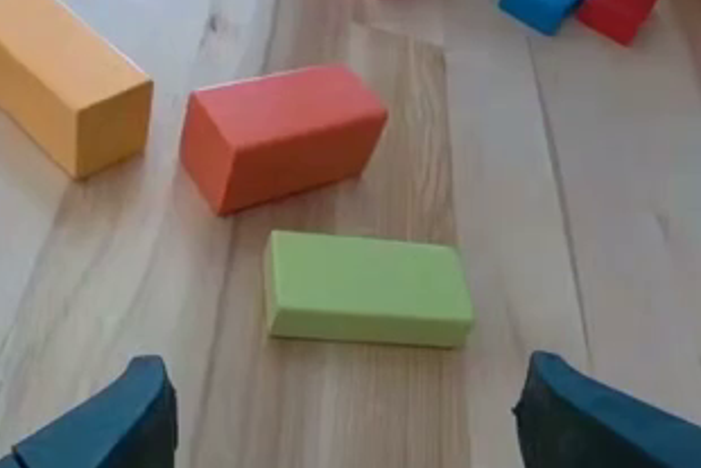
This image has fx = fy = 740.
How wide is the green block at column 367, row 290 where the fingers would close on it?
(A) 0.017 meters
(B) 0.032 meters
(B) 0.032 meters

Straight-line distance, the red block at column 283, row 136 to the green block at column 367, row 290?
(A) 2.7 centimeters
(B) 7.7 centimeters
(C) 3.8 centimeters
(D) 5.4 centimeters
(D) 5.4 centimeters

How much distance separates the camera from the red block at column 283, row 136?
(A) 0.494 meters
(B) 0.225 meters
(B) 0.225 meters

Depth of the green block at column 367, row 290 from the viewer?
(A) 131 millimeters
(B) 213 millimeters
(B) 213 millimeters

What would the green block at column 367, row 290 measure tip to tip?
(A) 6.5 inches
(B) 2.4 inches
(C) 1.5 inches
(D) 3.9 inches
(B) 2.4 inches

